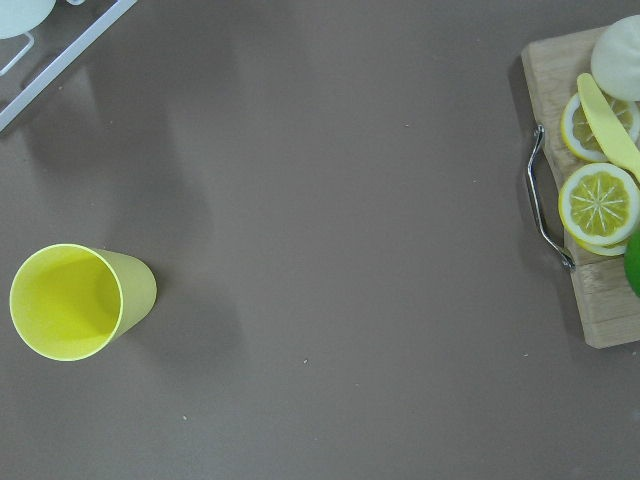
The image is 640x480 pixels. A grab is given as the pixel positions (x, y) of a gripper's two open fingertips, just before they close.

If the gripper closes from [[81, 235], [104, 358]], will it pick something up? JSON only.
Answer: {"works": true}

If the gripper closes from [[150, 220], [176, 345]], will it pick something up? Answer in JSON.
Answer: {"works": false, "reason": "slips"}

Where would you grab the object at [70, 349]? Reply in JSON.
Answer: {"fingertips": [[78, 235], [102, 360]]}

